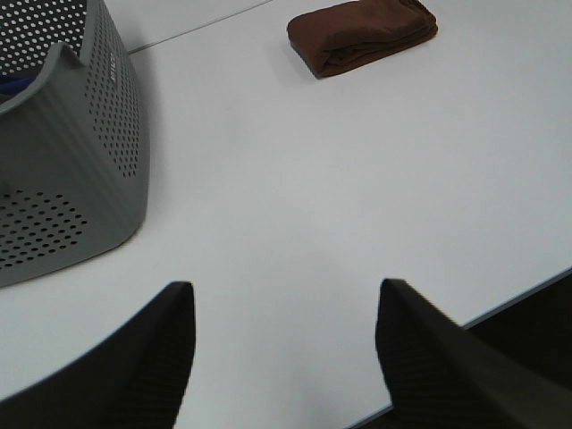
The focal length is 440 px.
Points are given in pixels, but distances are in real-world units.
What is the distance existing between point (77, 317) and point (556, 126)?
51.1 centimetres

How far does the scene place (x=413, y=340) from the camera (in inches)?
3.72

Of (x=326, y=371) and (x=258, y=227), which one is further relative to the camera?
(x=258, y=227)

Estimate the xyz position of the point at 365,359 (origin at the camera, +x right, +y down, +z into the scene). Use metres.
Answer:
(0.063, 0.129, 0.349)

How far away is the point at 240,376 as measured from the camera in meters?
0.36

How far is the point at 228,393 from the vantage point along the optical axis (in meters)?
0.35

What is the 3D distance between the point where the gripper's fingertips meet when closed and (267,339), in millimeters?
266

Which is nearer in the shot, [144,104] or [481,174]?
[481,174]

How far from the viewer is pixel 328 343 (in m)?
0.36

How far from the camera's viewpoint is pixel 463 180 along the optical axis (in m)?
0.44

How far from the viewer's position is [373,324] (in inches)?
14.36

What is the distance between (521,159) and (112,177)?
394 mm

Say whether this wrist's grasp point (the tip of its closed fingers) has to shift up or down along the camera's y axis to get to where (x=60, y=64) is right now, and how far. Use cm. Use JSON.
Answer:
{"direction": "up", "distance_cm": 12.9}

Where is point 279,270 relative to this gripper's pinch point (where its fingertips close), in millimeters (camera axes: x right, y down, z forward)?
(-5, 38, 288)

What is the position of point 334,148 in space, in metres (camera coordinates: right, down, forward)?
(0.056, -0.052, 0.493)

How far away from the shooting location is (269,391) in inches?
13.60

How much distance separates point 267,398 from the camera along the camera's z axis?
34.3 centimetres

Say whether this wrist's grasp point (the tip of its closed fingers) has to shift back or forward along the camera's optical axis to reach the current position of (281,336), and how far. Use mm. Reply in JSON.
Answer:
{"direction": "forward", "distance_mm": 250}

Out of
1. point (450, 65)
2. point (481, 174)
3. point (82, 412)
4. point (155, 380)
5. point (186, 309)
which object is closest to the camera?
point (82, 412)

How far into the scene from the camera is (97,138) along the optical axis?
1.256 feet

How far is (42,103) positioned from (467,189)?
0.37 meters

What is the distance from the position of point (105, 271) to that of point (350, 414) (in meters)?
0.27

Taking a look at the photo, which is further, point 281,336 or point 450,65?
point 450,65

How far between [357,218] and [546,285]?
167 mm

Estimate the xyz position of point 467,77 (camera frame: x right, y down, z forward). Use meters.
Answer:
(0.219, -0.140, 0.530)

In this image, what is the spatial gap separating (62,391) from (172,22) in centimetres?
73.2

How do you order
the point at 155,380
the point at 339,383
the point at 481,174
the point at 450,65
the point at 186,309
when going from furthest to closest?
1. the point at 450,65
2. the point at 481,174
3. the point at 339,383
4. the point at 186,309
5. the point at 155,380
